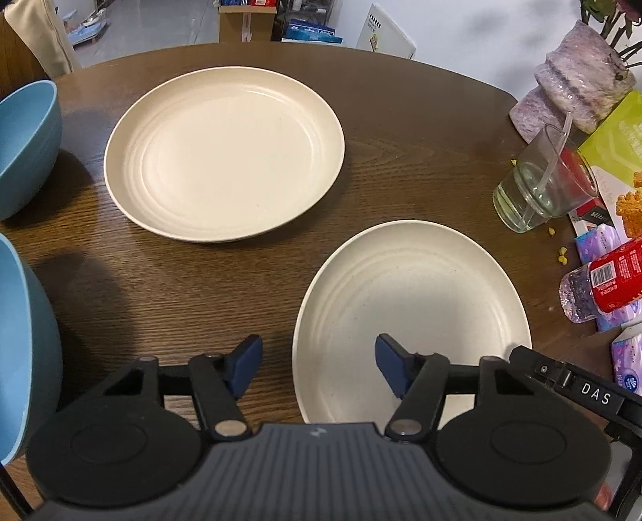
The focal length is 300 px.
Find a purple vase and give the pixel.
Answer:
(578, 80)

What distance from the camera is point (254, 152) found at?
23.3 centimetres

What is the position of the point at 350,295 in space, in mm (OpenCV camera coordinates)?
(20, 18, 197)

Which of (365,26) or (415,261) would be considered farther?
(365,26)

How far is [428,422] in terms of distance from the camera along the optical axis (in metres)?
0.061

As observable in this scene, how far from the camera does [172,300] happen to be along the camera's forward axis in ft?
0.601

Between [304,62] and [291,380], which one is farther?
[304,62]

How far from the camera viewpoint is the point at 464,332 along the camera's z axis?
0.211 m

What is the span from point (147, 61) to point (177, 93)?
0.134 meters

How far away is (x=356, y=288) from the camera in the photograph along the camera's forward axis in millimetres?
199

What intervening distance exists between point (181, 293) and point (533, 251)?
0.349m

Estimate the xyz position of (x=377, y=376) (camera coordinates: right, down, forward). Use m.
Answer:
(0.038, 0.072, 0.188)

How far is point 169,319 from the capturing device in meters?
0.178

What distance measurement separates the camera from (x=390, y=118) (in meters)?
0.298

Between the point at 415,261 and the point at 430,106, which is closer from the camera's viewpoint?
the point at 415,261

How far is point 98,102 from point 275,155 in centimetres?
23.3

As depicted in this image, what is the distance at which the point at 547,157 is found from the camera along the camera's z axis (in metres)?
0.198

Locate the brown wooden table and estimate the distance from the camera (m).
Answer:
(201, 289), 0.190 m

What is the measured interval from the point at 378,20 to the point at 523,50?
715 millimetres
